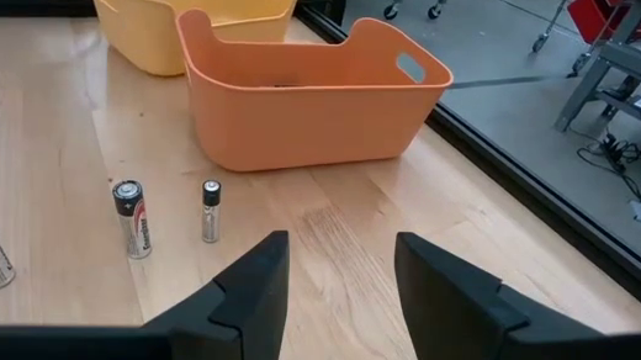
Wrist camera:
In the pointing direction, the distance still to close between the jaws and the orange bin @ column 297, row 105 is 0.165 metres.
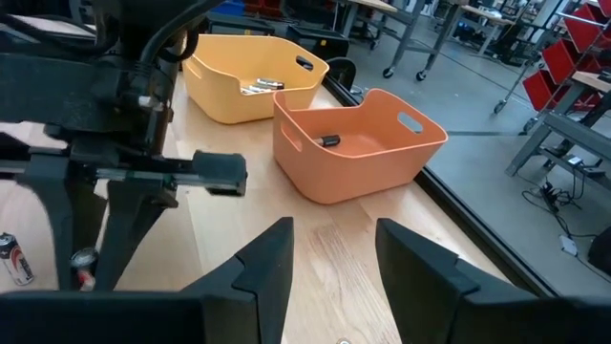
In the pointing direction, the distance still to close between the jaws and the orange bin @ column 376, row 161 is 0.212 metres.
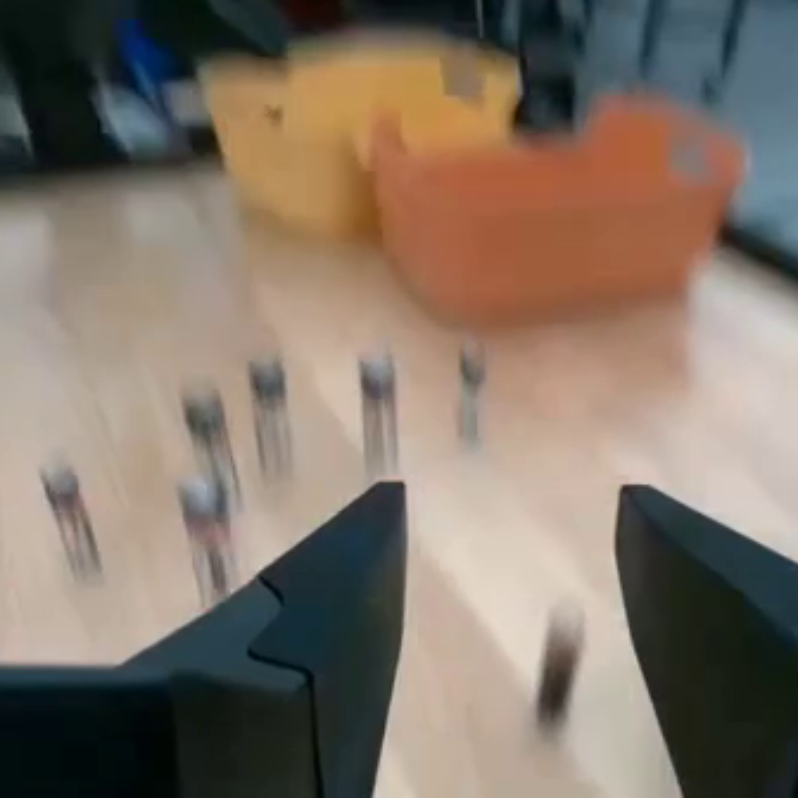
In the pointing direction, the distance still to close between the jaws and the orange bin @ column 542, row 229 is 0.304 metres.
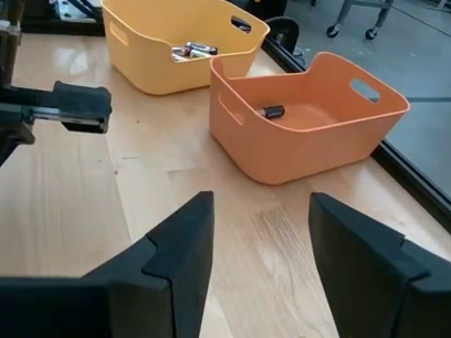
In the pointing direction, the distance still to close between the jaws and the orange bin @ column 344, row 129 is 0.217 metres.
